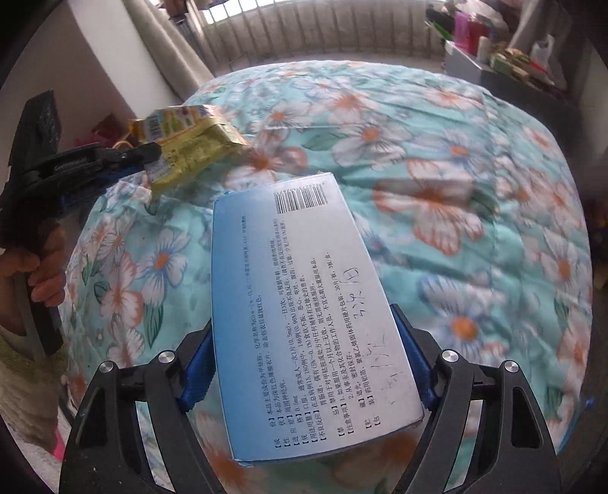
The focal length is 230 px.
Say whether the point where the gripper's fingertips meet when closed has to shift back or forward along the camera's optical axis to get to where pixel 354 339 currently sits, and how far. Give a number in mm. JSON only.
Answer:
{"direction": "back", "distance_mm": 47}

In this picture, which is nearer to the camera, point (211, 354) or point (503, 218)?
point (211, 354)

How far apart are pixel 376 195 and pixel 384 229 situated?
0.076ft

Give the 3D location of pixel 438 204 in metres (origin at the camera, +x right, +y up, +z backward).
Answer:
(0.074, 0.026, -0.120)

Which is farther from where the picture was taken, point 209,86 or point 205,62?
point 205,62

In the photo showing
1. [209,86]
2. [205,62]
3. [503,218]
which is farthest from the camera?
[205,62]

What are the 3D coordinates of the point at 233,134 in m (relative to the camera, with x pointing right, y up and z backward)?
(-0.066, 0.097, -0.172)

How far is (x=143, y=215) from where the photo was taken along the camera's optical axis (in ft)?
0.523

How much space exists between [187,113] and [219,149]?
0.058m

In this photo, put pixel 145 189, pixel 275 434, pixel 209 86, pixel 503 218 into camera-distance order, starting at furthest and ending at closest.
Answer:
pixel 209 86, pixel 145 189, pixel 503 218, pixel 275 434

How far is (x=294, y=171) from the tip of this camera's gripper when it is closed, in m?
0.092

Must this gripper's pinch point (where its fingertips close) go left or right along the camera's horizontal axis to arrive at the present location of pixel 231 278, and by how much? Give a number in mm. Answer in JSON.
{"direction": "left", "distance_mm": 35}

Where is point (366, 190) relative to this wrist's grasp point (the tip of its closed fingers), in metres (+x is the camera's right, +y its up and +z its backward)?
(0.032, 0.072, -0.004)

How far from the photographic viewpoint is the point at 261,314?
0.290 feet

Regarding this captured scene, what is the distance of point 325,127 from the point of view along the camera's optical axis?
165mm

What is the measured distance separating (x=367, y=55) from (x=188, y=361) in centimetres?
206.7

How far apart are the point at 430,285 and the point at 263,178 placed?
12.3 centimetres

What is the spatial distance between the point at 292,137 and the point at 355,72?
13.6 centimetres

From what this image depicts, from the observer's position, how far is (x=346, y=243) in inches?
3.83

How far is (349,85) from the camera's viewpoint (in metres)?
0.189

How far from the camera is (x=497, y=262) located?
99 mm

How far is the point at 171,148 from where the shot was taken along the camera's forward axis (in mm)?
161

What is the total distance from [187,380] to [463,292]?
125 mm

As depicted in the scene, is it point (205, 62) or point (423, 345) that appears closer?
point (423, 345)

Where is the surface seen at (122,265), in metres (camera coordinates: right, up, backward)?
(-0.149, -0.013, -0.140)

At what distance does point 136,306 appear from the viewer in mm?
123

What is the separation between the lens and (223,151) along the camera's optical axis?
16.8 cm
